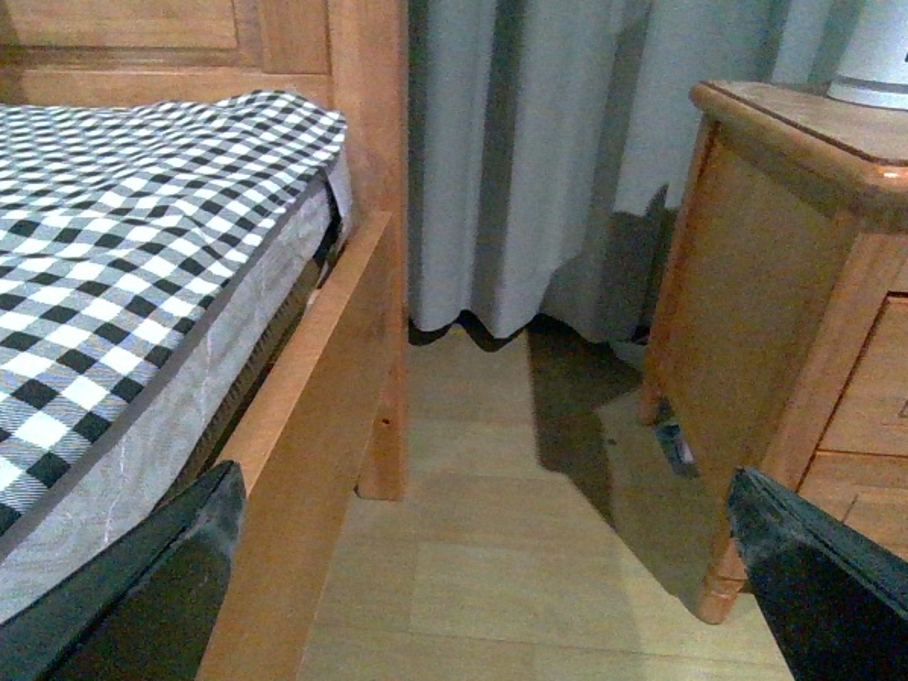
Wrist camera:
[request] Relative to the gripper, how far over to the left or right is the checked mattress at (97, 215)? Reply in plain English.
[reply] In the left-right direction, the checked mattress at (97, 215) is displaced from the claw by 6.8 in to the left.
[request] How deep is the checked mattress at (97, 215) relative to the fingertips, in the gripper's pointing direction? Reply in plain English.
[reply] The along-axis distance from the fingertips to the checked mattress at (97, 215) works out to 8.5 in.
